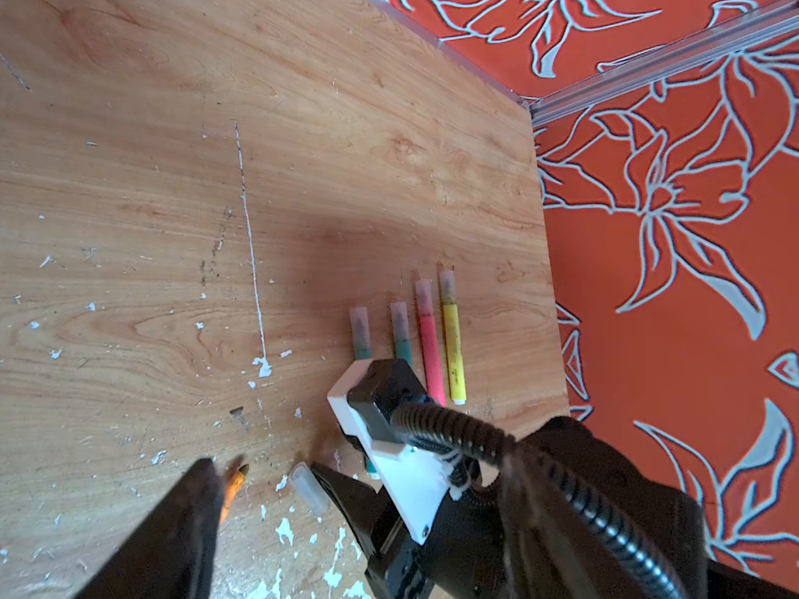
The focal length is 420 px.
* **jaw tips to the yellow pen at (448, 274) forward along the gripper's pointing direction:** 344mm
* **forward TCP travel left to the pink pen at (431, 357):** 269mm
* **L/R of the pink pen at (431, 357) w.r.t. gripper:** right
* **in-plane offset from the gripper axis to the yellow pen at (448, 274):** 109mm right, 159mm down
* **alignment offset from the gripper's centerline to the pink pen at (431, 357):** 81mm right, 205mm down
